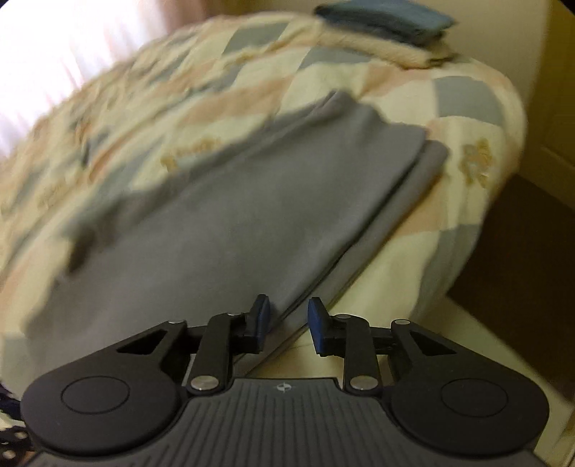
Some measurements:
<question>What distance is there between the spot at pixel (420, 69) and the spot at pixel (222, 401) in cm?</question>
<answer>53.0</answer>
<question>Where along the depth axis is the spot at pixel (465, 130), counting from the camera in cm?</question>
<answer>22.7</answer>
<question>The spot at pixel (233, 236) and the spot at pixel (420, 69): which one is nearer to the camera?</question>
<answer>spot at pixel (233, 236)</answer>
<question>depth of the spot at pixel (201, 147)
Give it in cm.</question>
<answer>29.6</answer>
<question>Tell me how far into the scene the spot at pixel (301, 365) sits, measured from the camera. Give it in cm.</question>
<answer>14.9</answer>
